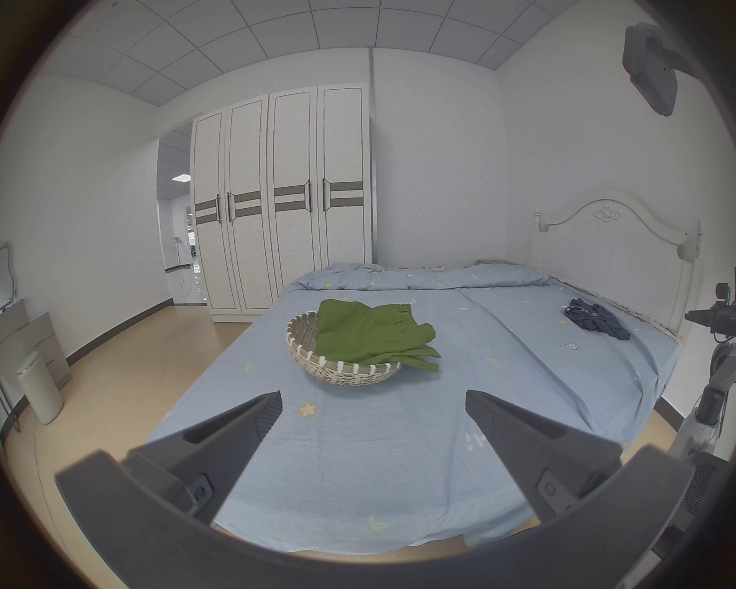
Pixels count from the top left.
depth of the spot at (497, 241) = 6.5ft
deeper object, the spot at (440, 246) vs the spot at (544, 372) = the spot at (440, 246)
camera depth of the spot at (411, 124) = 5.3ft
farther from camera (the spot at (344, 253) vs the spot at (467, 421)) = the spot at (344, 253)
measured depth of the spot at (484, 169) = 5.7ft
